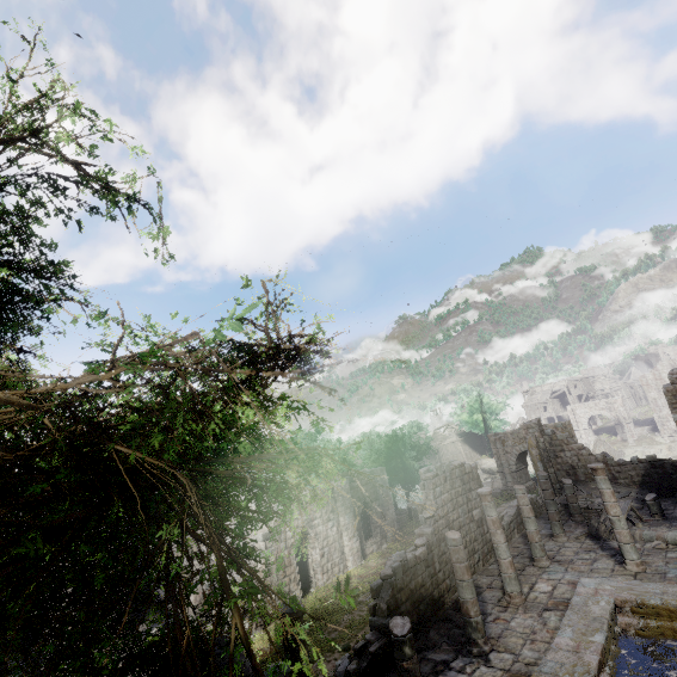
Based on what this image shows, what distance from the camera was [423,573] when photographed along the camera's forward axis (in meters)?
15.4

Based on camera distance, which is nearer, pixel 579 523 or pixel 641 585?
pixel 641 585

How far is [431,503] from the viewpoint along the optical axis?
17.5 meters

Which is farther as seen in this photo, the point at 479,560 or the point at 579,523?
the point at 579,523

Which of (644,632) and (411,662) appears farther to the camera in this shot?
(644,632)

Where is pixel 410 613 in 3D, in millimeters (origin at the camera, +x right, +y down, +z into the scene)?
(2591, 9863, 14192)

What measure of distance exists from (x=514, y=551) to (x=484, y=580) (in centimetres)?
392

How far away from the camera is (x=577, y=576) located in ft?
52.0

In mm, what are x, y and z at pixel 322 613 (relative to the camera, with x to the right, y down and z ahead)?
(-838, 15078, 21707)

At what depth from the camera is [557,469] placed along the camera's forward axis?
28199mm

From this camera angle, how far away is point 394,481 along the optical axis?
39.3 meters

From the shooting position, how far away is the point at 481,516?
19.7 meters

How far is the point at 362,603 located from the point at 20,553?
81.8 ft

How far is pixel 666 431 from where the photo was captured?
174 feet

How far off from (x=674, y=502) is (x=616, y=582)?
12.7 m

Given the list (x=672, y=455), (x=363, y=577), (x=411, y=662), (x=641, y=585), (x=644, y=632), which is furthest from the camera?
(x=672, y=455)

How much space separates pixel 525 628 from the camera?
43.2 ft

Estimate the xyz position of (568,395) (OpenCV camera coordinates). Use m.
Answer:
(42.84, 10.55, 71.36)

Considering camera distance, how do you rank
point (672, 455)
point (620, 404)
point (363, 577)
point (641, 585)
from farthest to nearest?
point (620, 404)
point (672, 455)
point (363, 577)
point (641, 585)

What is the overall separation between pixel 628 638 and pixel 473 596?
4624 mm

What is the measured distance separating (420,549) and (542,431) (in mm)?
18431

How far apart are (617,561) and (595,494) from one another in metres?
9.75

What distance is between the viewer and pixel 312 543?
2662 cm
